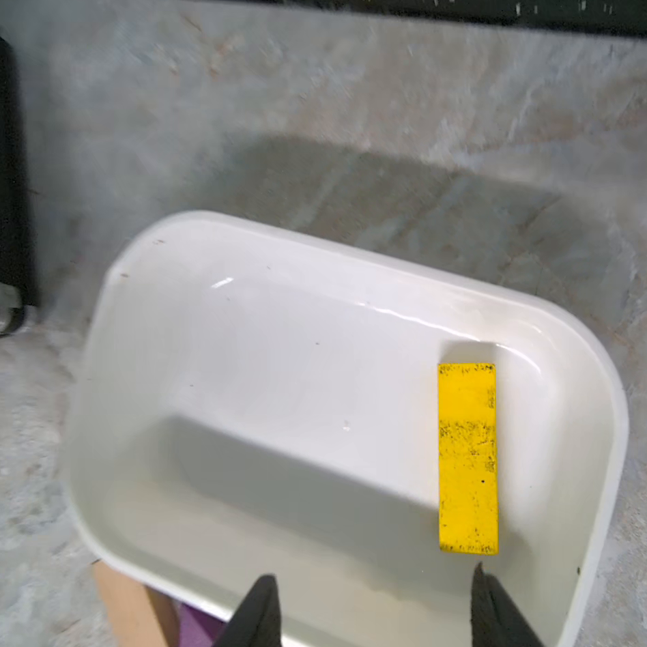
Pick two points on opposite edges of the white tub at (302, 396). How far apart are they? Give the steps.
Real size ≈ 26.1 cm
Edges: (74, 391), (605, 537)
Size in pixels = √((605 − 74)² + (537 − 391)²) = 551 px
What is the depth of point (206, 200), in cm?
29.7
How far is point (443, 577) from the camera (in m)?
0.249
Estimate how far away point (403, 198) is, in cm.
27.6
